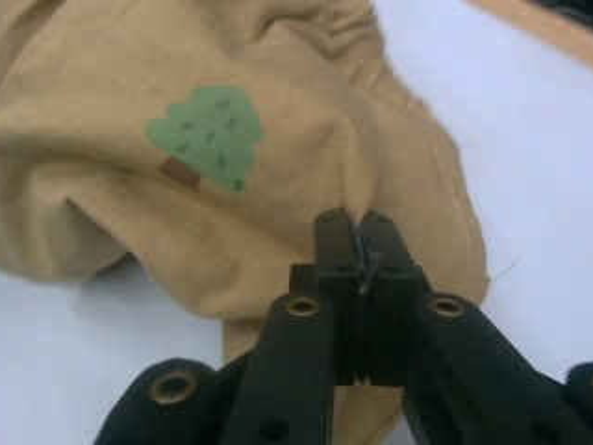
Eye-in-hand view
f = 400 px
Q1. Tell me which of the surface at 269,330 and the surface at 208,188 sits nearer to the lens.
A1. The surface at 269,330.

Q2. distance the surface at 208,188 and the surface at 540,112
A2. 240 millimetres.

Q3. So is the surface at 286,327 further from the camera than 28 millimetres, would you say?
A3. Yes.

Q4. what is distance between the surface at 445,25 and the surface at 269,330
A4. 332 millimetres.

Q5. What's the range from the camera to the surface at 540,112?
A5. 257 millimetres.

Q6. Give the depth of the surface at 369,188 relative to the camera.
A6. 116 millimetres.

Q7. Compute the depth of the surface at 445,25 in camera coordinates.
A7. 318 millimetres.

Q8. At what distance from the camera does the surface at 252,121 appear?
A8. 134 millimetres.

